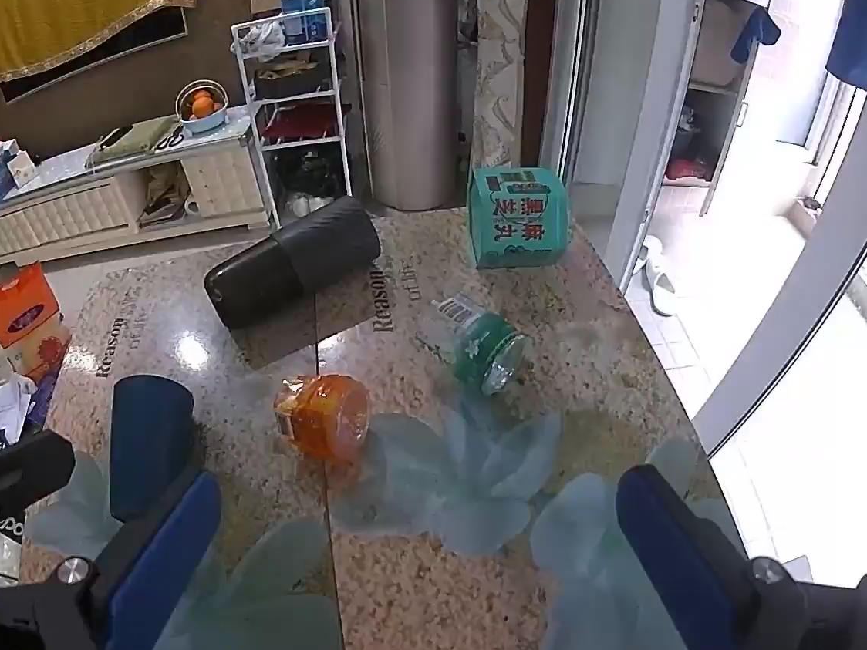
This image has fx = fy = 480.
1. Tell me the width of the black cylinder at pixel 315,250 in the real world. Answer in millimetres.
Close to 70 mm.
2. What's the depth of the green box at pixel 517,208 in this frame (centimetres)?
Maybe 44.6 cm.
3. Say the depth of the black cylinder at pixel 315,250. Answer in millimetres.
Close to 453 mm.
